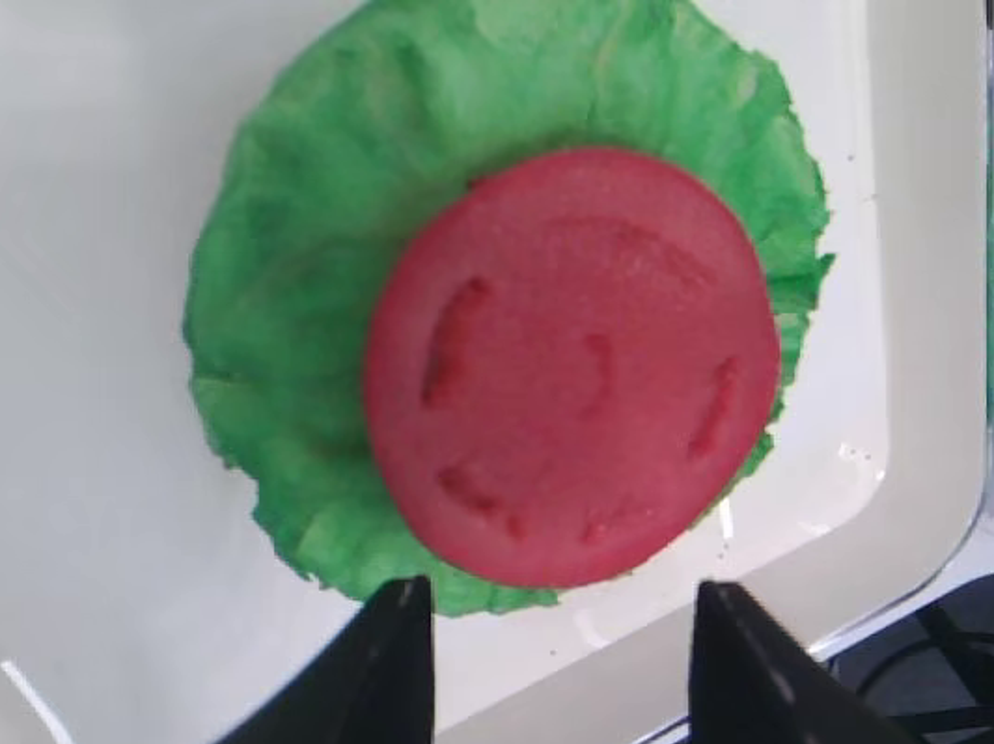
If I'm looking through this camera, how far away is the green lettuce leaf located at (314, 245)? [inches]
5.6 inches
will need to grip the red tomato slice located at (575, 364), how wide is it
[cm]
7.9 centimeters
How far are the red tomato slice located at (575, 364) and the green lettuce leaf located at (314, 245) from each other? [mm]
47 millimeters
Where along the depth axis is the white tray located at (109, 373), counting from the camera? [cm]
15.7 centimeters
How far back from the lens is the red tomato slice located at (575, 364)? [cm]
15.7 centimeters
